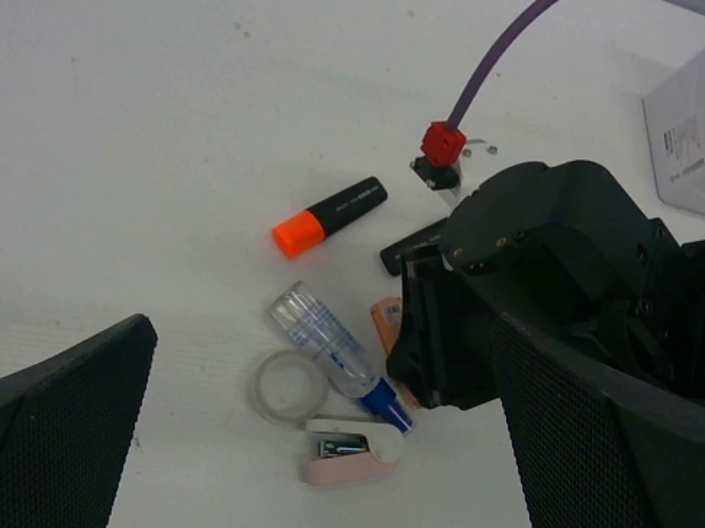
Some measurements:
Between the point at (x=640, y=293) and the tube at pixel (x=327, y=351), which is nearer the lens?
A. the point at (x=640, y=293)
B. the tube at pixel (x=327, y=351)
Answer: A
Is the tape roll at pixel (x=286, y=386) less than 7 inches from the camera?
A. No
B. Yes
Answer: A
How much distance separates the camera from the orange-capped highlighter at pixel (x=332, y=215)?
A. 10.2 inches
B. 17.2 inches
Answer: B
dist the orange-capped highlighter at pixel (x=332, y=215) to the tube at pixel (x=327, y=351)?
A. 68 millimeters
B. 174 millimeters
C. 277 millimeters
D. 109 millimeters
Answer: D
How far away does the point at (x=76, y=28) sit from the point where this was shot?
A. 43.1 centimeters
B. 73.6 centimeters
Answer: A
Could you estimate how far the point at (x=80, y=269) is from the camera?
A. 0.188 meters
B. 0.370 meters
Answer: B
